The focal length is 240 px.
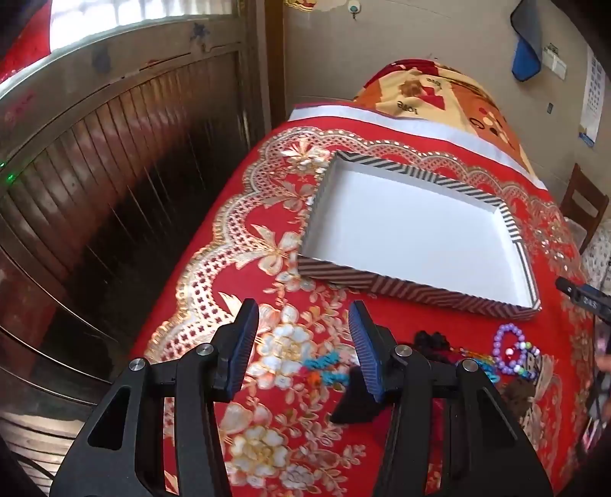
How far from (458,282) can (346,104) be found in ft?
1.357

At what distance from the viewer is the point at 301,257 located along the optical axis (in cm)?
22.5

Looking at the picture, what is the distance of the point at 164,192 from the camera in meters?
0.363

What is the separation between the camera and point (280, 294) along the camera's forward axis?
0.789 ft

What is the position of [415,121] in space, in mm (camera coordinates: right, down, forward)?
(245, -279, 413)

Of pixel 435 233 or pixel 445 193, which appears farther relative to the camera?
pixel 445 193

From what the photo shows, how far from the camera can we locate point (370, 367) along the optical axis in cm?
7.9

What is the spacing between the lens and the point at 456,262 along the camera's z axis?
26.5cm

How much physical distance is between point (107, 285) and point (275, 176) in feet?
1.044

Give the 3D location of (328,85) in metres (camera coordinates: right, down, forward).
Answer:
(0.089, -0.554, 0.649)

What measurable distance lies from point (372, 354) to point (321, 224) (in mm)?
226

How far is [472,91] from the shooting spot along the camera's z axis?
1.519ft

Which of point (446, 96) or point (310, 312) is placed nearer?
point (310, 312)

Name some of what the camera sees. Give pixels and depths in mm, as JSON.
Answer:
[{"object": "striped box", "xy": [416, 296], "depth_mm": 221}]

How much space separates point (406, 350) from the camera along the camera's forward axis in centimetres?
7.6

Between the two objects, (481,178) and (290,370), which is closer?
(290,370)

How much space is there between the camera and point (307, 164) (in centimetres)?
39.3

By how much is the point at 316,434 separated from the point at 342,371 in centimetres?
6.4
